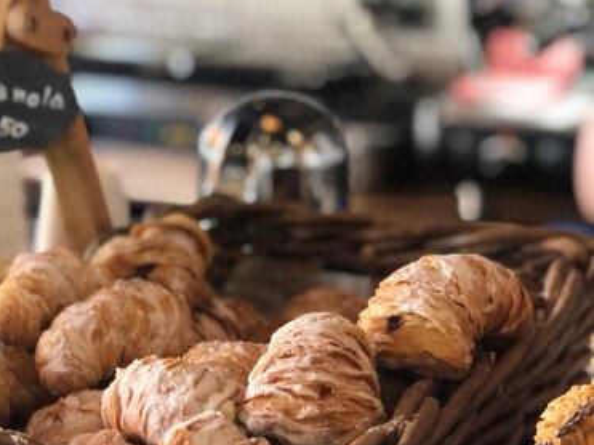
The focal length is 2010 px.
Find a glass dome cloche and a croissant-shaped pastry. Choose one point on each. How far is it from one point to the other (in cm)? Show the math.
Glass dome cloche: at (276, 152), depth ≈ 156.3 cm
Croissant-shaped pastry: at (444, 312), depth ≈ 107.0 cm
Difference in the image plane ≈ 13.6 cm
Depth difference = 156.3 − 107.0 = 49.3 cm
Distance = √(difference in the image plane² + depth difference²) = √(13.6² + 49.3²) = 51.1 cm
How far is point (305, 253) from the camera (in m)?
1.446
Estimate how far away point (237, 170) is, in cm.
157.5
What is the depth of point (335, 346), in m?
1.030
